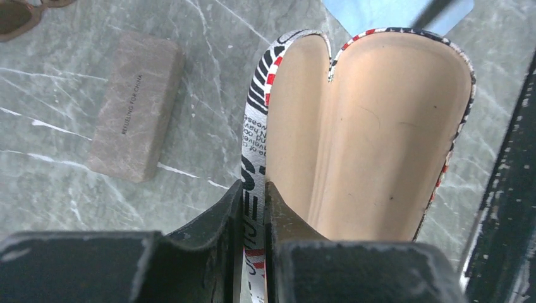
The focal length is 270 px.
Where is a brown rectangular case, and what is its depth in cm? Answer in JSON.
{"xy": [136, 113], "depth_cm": 29.4}
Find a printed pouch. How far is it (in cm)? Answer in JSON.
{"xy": [373, 132], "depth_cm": 14.6}
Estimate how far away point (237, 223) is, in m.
0.088
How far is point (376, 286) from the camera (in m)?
0.030
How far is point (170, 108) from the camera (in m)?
0.318
